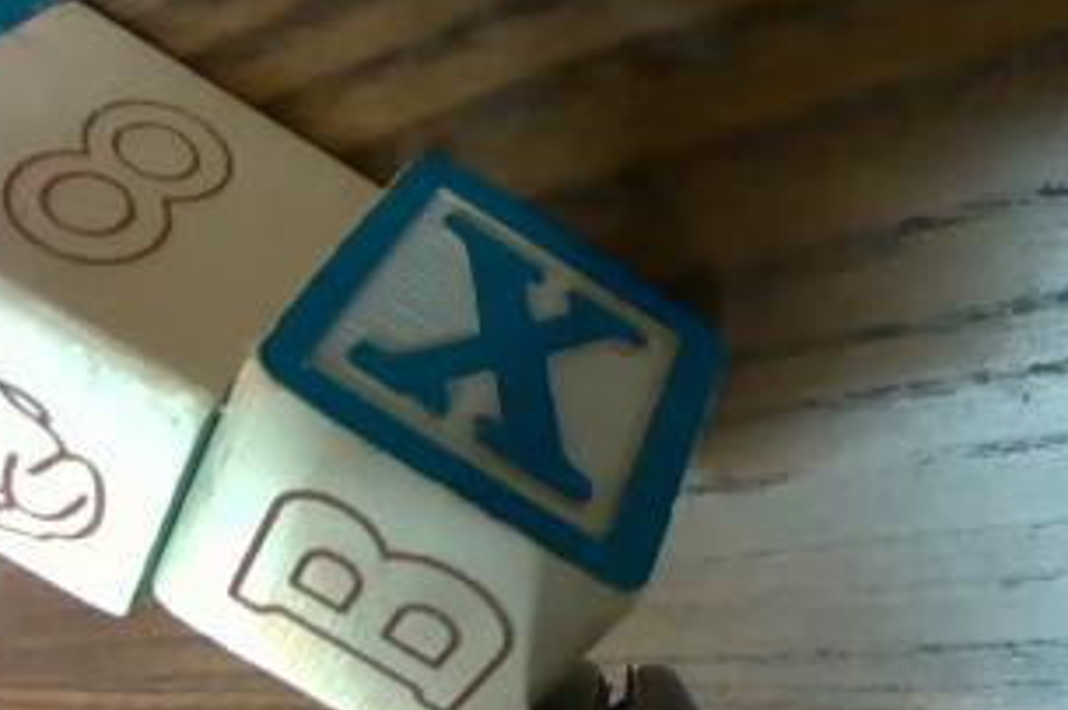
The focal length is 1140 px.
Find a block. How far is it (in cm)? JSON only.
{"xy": [428, 501], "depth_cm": 7.7}
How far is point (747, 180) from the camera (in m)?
0.089
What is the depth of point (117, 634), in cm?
15.4
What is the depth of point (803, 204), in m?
0.089
